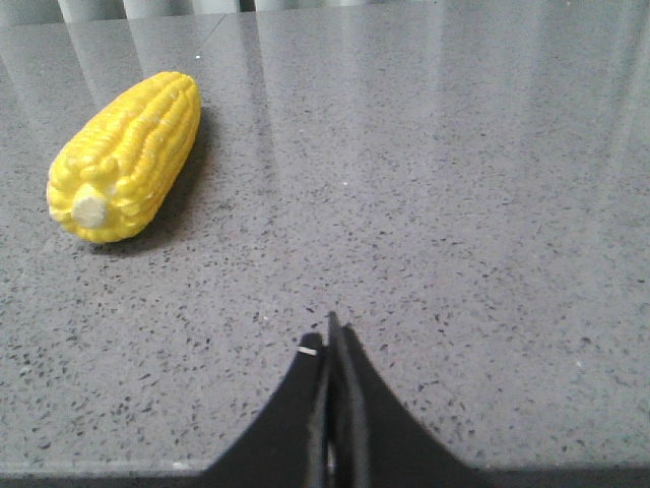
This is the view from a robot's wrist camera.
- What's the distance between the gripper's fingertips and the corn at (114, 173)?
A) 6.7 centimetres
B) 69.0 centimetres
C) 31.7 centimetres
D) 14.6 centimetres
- D
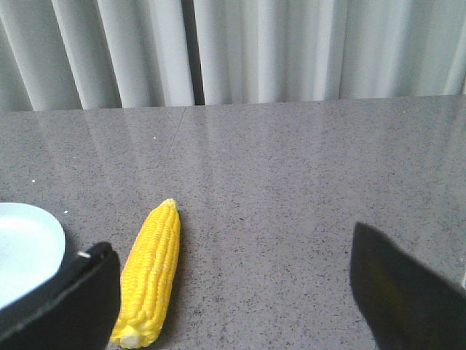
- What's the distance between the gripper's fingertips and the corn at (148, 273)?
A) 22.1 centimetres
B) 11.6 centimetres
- A
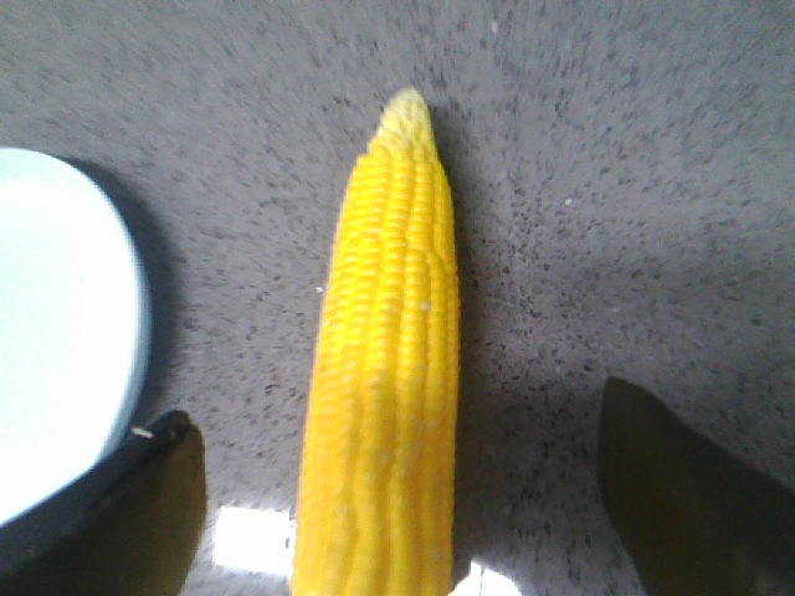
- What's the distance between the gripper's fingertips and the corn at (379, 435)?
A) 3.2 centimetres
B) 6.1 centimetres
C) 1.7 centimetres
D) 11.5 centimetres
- B
